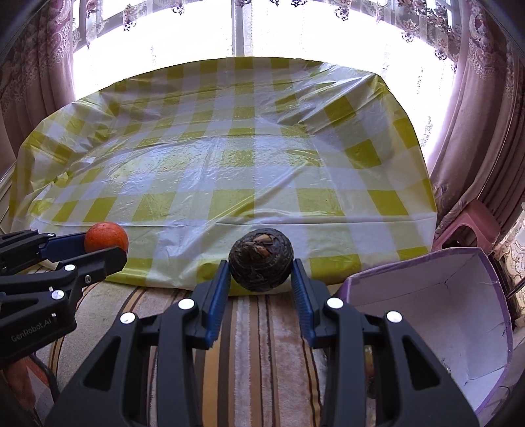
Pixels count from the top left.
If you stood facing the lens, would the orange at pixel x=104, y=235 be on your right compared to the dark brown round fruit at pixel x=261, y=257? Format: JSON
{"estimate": "yes"}
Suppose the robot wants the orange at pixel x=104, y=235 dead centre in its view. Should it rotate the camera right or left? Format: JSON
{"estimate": "left"}
